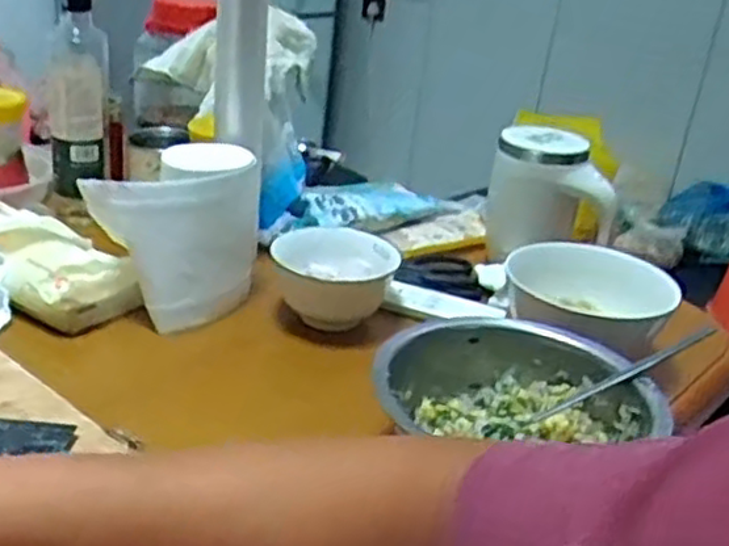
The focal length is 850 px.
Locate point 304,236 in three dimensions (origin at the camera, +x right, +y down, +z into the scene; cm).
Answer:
(-5.5, -3.3, 77.5)

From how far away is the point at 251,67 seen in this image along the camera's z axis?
84.8cm

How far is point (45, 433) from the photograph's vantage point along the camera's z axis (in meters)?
0.532

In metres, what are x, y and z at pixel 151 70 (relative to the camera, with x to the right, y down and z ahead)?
(-0.260, -0.248, 1.035)

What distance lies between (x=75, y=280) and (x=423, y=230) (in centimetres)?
41.6

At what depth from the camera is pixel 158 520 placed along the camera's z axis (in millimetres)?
332

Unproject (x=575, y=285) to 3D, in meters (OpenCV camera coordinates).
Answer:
(0.188, 0.011, 0.769)

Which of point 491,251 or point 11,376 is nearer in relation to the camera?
point 11,376

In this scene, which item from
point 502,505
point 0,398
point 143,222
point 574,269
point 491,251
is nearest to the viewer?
point 502,505

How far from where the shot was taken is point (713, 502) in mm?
267

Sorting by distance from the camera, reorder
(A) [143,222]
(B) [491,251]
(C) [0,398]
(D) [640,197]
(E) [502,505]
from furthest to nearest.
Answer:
(D) [640,197] → (B) [491,251] → (A) [143,222] → (C) [0,398] → (E) [502,505]

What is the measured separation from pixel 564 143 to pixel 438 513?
1.902 ft

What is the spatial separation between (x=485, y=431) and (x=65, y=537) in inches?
12.28

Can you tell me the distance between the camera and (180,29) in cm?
112.9

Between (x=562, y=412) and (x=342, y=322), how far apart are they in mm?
229

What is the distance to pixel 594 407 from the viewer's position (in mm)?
586

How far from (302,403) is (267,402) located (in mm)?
29

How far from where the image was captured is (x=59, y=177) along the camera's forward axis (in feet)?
2.967

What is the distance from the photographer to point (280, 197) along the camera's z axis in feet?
3.083

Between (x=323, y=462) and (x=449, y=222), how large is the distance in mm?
660

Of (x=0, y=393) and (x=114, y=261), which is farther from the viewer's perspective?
(x=114, y=261)

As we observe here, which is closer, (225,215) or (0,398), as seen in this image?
(0,398)

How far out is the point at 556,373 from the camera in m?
0.621
